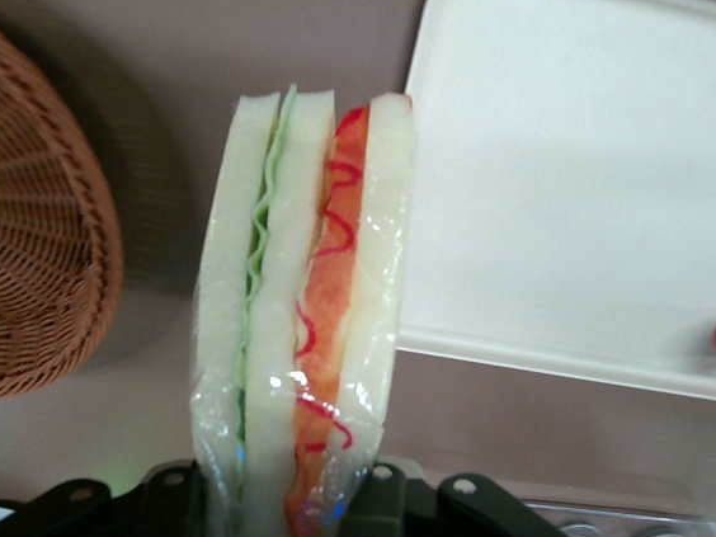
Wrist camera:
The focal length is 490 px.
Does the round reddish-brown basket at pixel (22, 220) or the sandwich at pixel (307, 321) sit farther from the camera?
the round reddish-brown basket
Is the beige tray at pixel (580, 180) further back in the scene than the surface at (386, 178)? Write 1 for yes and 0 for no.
1
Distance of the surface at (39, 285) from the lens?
36.0 centimetres
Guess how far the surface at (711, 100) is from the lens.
30.7 centimetres
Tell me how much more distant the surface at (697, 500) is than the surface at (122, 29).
20.1 centimetres
